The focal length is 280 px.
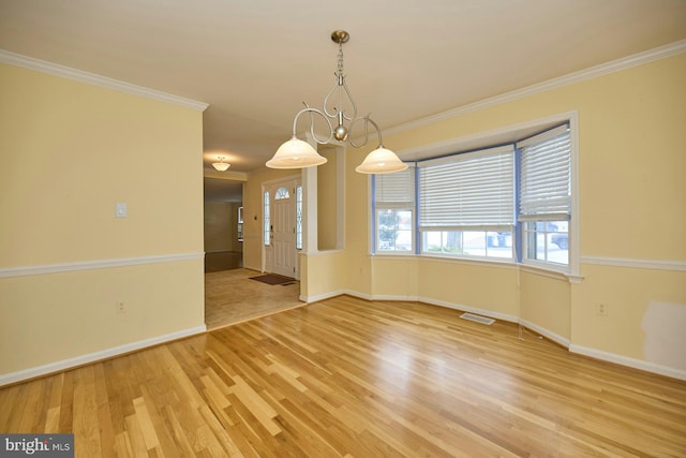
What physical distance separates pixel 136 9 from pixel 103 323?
2605 millimetres

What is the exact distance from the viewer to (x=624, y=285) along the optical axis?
2.44m

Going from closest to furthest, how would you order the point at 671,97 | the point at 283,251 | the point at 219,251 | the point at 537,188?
the point at 671,97 < the point at 537,188 < the point at 283,251 < the point at 219,251

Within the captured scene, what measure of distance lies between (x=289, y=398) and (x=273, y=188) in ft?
17.6

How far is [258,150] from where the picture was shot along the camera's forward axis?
5.23m

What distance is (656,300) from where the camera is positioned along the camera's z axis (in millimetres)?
2311

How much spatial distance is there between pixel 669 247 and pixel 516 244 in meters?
1.28

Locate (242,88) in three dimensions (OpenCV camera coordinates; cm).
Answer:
(-102, -143, 282)

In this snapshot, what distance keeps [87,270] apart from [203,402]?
5.57 feet

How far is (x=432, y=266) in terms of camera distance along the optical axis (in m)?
4.13

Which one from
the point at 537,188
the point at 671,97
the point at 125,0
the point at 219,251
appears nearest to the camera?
the point at 125,0

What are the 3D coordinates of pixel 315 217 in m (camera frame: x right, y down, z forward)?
(-0.43, -0.19, 4.40)

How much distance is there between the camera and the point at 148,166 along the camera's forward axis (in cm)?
283

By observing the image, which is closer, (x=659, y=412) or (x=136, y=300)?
(x=659, y=412)

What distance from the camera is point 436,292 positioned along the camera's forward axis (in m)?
4.08

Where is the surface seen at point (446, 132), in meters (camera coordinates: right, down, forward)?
(1.33, -1.24, 3.57)

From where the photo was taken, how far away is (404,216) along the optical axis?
14.3 feet

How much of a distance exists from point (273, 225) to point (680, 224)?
6269 millimetres

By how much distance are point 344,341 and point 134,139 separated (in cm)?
295

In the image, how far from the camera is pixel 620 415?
70.7 inches

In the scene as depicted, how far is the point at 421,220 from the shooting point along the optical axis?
4.27 m

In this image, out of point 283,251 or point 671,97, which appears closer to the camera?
point 671,97

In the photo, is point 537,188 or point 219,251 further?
point 219,251
